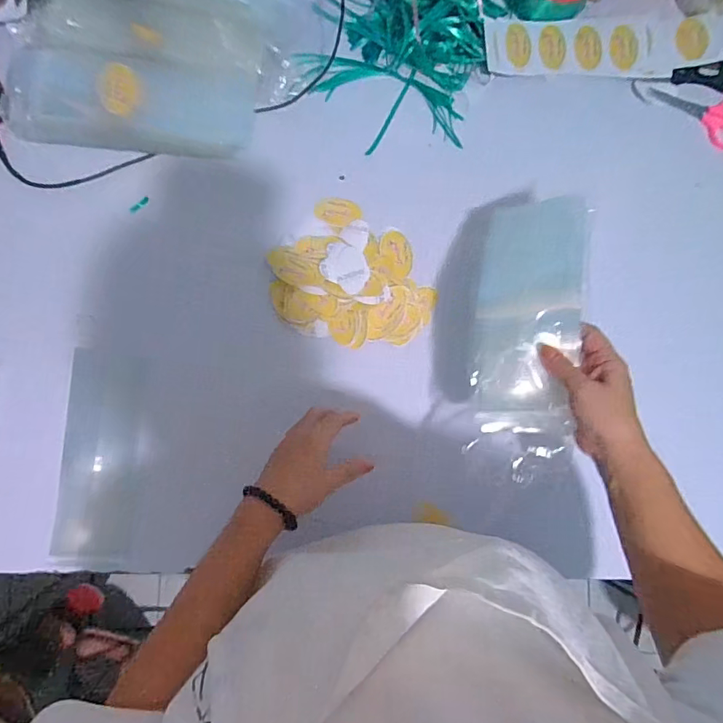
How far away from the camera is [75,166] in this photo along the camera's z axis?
2.044 feet

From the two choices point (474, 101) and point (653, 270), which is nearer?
point (474, 101)

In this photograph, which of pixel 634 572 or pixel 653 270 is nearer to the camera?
pixel 634 572

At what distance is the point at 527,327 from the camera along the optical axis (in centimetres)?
46.9

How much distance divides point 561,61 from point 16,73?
28.50 inches

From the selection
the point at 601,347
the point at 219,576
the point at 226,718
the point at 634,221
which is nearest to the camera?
the point at 226,718

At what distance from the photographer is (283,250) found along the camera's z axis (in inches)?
24.34

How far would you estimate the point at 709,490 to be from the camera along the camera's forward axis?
0.76 m

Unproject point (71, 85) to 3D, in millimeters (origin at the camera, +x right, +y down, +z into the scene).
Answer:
(-370, -350, 611)

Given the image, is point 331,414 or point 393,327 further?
point 393,327

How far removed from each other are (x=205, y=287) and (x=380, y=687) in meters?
0.51

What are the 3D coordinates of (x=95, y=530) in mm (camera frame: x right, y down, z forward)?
(-323, 206, 556)

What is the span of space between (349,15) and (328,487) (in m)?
0.64

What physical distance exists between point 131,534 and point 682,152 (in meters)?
0.91

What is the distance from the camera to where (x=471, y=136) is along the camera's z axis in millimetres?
671

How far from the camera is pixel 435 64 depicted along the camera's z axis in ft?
2.21

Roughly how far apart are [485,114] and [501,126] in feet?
0.10

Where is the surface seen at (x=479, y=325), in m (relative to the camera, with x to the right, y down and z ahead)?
(0.124, -0.037, 0.493)

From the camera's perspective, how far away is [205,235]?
0.62 metres

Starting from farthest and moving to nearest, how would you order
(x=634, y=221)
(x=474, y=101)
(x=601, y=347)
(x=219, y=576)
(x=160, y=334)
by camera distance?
(x=634, y=221) → (x=474, y=101) → (x=160, y=334) → (x=601, y=347) → (x=219, y=576)

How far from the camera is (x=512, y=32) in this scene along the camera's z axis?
675 mm

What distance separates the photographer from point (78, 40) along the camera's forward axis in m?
0.61

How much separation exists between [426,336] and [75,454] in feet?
1.53
